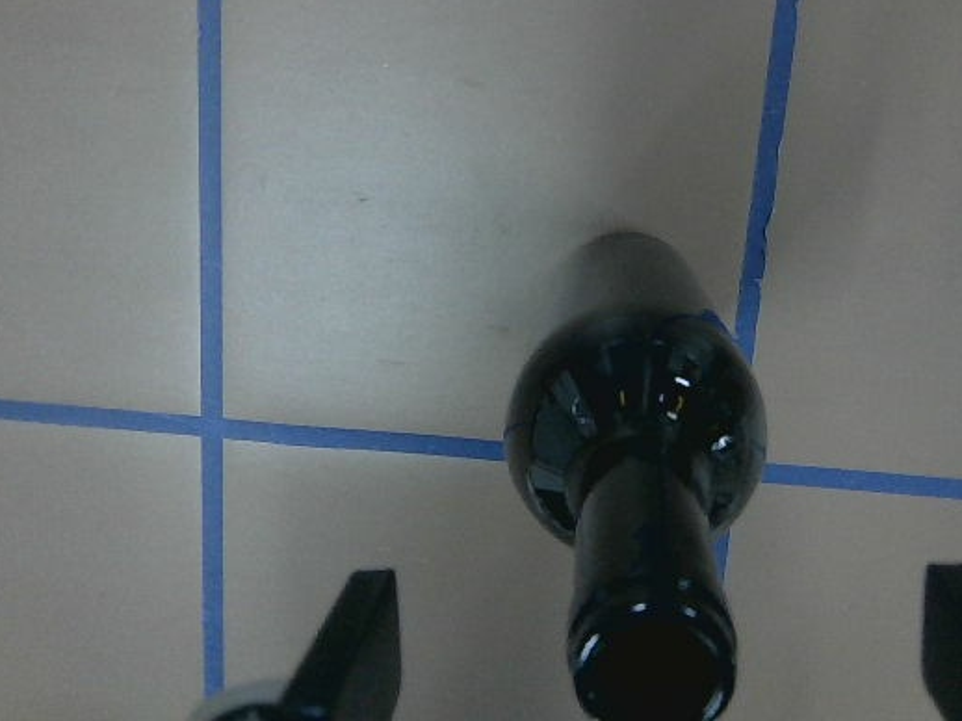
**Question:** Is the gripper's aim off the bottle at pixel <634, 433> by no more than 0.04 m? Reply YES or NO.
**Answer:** YES

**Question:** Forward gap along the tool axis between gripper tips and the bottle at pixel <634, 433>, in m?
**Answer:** 0.048 m

